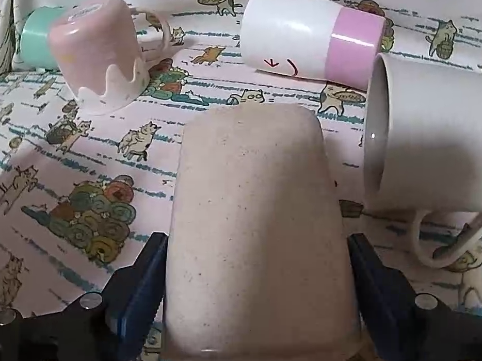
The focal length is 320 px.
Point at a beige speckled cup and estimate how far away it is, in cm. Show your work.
Pixel: (259, 235)
Opposite edges: (168, 239), (346, 239)
Apparent size = 346 - 168 = 178 px
Real size ≈ 6.0 cm
Depth = focal length · real size / apparent size = 320 · 6.0 / 178 = 10.8 cm
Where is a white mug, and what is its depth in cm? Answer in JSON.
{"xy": [465, 148], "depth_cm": 11.7}
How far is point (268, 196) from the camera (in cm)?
10.9
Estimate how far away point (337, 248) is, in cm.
9.7
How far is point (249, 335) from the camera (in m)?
0.08
